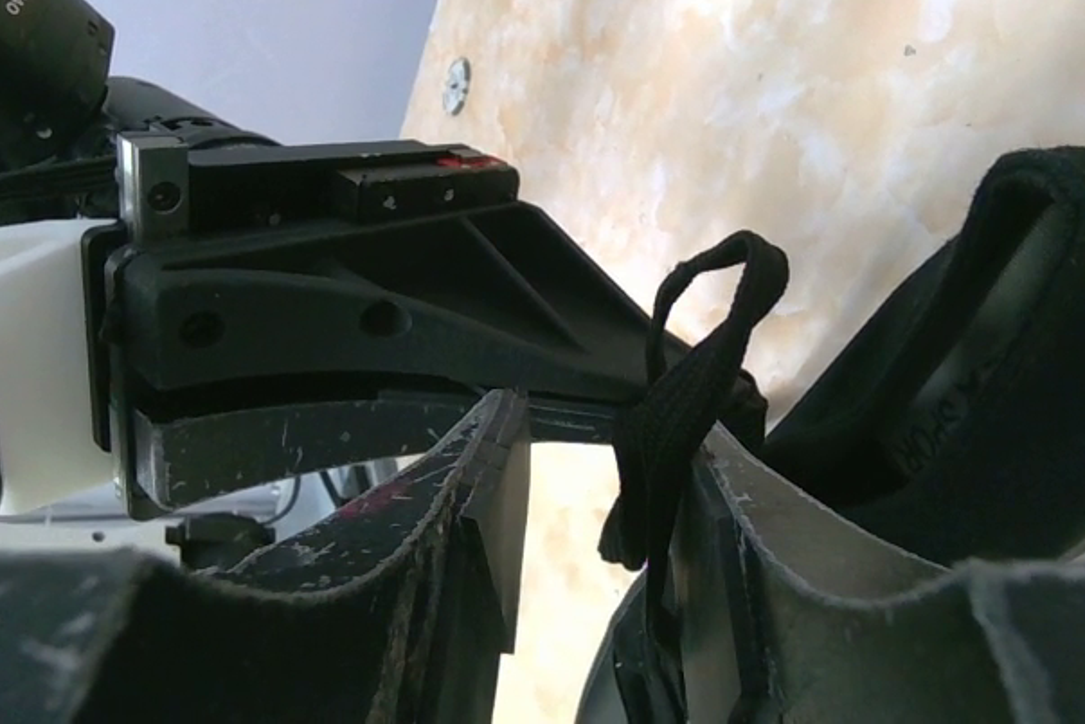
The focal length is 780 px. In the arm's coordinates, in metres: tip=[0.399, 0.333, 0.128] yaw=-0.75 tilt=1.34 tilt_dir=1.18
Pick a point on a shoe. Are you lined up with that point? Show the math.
Shoe: at (1075, 371)
Where the gripper would land if lowered vertically: (812, 426)
Offset right in the picture ≈ 0.064 m
Offset up in the picture ≈ 0.003 m
Picture right, in the arm's axes = (cos(yaw), sin(yaw)) = (cos(-0.75), sin(-0.75)) = (0.732, -0.682)
Picture up, in the arm's axes = (-sin(yaw), cos(yaw)) = (0.682, 0.732)
Move = offset right × picture right + offset up × picture up = 0.064 × (0.732, -0.682) + 0.003 × (0.682, 0.732) = (0.049, -0.041) m
Target = tip + move = (0.399, 0.333) + (0.049, -0.041) = (0.448, 0.292) m
Distance to move = √(0.049² + (-0.041)²) = 0.064 m
Lined up (within 0.02 m)? 0.064 ≥ 0.02, so no
